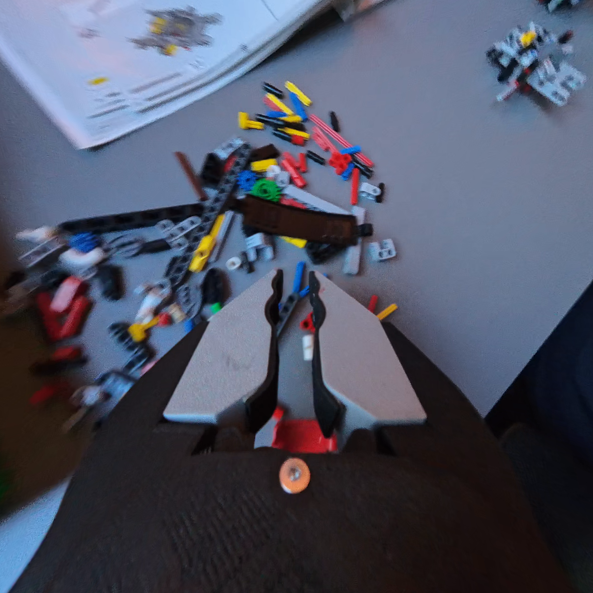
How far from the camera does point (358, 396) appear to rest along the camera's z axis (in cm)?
6.9

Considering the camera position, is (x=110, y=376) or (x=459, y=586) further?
(x=110, y=376)

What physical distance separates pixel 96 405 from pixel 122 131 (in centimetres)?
18.2

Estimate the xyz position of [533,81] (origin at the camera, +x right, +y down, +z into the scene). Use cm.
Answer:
(22.7, -20.5, 24.5)

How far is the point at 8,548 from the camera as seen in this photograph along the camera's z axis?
137 millimetres

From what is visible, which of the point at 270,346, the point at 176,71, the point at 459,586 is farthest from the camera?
the point at 176,71

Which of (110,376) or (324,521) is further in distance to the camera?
(110,376)

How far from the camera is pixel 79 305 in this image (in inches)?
6.07

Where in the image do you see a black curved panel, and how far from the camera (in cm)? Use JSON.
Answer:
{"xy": [299, 219], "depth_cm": 18.6}

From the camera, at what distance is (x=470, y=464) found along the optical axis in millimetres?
55

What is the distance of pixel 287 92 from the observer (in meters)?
0.21

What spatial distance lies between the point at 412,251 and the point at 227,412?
0.646 feet

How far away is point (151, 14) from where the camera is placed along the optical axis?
193 mm

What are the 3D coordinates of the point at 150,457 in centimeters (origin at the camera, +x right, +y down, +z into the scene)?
(-3.2, 3.5, 5.6)

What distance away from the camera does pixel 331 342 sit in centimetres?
8.6

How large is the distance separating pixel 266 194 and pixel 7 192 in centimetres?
16.2

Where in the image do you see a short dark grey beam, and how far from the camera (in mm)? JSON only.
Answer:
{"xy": [289, 305], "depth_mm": 178}

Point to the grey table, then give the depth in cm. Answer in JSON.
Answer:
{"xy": [471, 205], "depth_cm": 23.0}

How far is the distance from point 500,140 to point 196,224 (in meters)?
0.29

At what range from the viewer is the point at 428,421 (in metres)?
0.06
